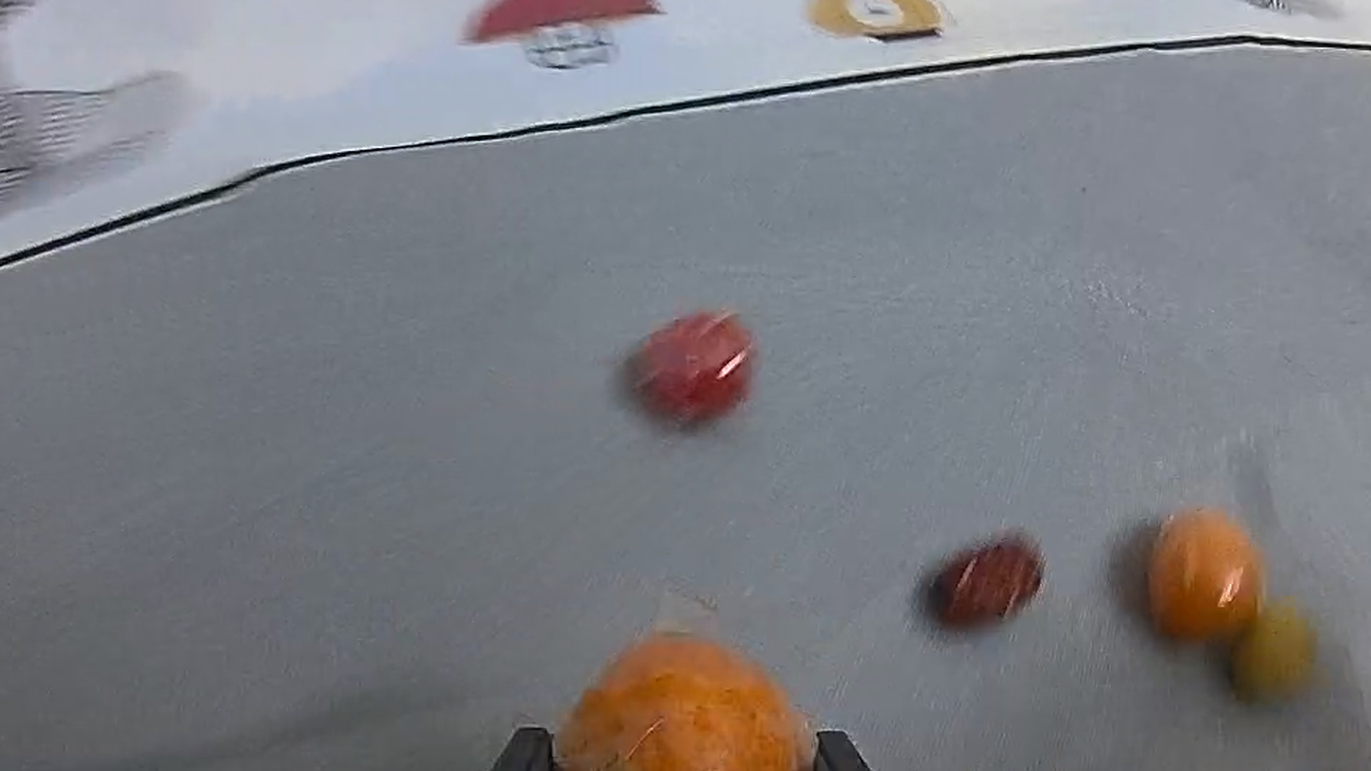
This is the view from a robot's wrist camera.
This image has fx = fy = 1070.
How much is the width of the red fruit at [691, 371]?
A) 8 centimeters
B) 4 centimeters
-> B
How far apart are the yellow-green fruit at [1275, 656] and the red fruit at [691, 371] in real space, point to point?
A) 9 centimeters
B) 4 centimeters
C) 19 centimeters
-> C
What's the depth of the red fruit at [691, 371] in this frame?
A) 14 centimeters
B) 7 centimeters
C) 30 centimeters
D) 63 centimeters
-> C
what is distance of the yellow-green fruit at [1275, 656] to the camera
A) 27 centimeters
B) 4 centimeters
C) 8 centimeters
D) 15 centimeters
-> A
